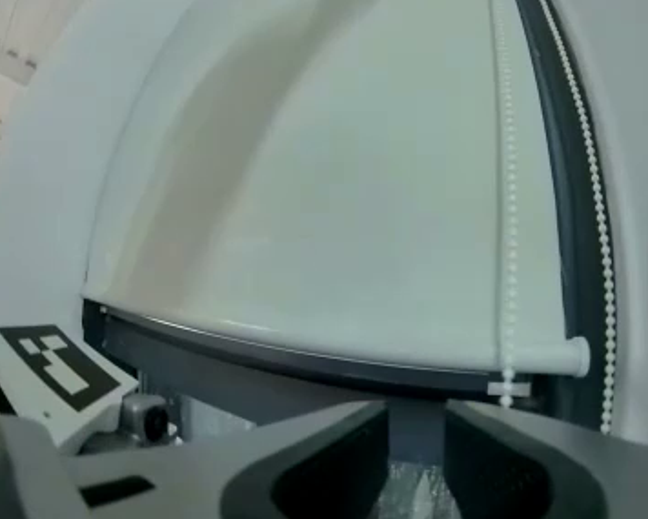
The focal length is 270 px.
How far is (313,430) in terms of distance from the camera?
0.259 ft

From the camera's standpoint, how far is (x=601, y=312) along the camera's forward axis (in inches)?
4.23

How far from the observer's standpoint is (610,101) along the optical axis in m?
0.099

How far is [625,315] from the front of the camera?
0.094 meters

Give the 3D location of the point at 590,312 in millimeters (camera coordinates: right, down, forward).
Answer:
(156, 33, 111)

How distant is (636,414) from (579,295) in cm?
7.9

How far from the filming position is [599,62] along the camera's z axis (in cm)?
10.3

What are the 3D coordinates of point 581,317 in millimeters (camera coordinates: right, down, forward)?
(150, 36, 114)

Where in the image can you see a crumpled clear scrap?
(417,507)

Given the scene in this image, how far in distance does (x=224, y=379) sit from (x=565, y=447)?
346 millimetres

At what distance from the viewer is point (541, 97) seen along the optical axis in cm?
15.1

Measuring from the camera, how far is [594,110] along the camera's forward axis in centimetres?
12.1

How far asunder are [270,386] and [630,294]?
0.321m

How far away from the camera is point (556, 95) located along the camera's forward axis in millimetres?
143

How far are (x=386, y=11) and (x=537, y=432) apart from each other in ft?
1.288
